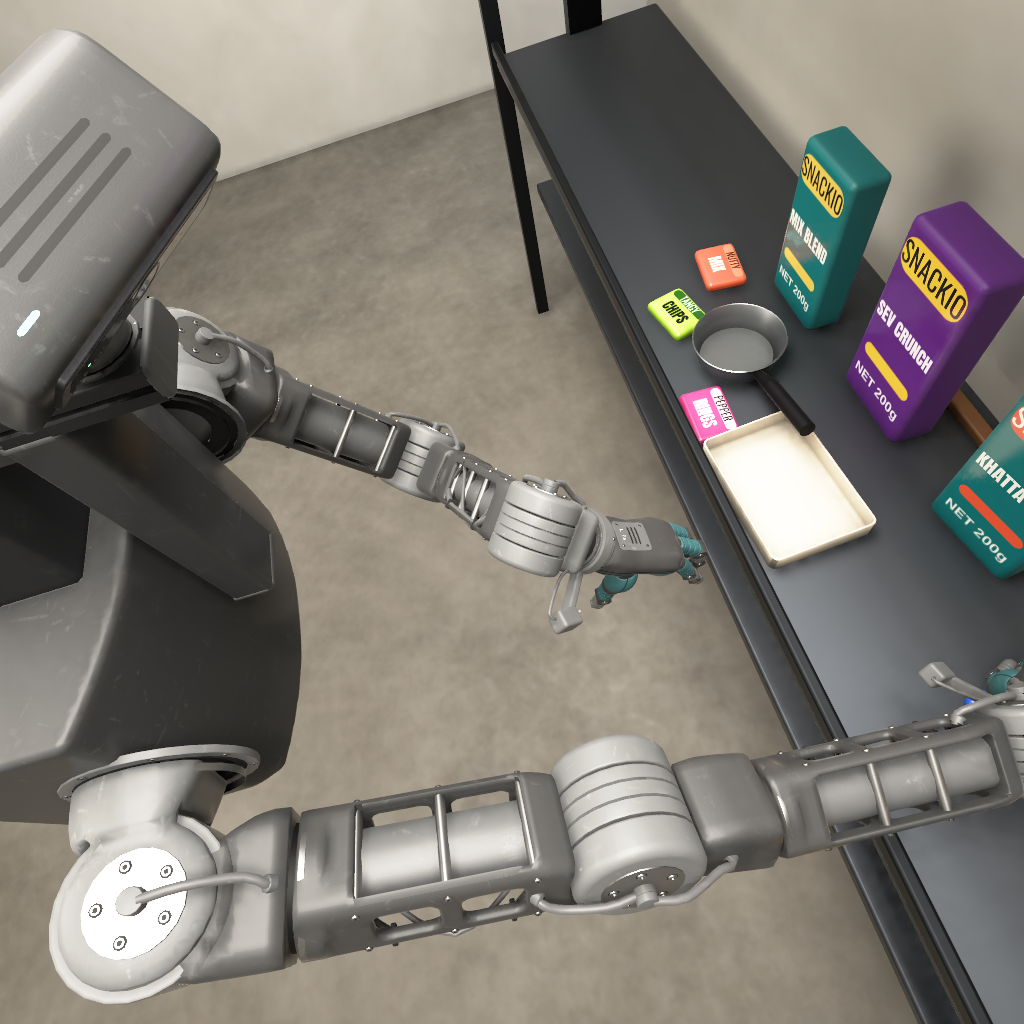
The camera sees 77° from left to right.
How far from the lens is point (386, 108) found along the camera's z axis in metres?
2.937

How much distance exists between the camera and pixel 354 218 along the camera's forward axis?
270.5 centimetres

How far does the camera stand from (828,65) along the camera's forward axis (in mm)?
1076

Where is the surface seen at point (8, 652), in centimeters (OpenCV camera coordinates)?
(-32.7, 9.1, 41.5)

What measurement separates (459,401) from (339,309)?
710 millimetres

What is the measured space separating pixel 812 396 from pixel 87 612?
913 mm

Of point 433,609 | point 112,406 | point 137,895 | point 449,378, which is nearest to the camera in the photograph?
point 112,406

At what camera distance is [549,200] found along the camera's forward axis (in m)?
1.773

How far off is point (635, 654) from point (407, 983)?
898mm

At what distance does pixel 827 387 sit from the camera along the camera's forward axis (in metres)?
0.934

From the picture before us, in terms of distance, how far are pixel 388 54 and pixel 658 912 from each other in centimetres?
327.2

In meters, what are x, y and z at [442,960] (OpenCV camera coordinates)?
(-0.154, 0.991, 1.410)

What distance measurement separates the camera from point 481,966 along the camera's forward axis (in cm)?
139.2

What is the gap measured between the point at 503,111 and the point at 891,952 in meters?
1.895

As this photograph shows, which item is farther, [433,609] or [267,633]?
[433,609]

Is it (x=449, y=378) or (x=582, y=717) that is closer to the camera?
(x=582, y=717)

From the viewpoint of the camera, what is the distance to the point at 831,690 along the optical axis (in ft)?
2.441

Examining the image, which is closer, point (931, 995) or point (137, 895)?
point (137, 895)

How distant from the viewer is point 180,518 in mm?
441

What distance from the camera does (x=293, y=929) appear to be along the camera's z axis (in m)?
0.406

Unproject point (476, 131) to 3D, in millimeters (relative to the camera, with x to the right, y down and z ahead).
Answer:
(-158, -1696, 2844)

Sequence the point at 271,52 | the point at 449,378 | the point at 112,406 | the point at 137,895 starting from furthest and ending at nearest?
the point at 271,52
the point at 449,378
the point at 137,895
the point at 112,406

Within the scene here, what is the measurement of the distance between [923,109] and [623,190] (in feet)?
1.588
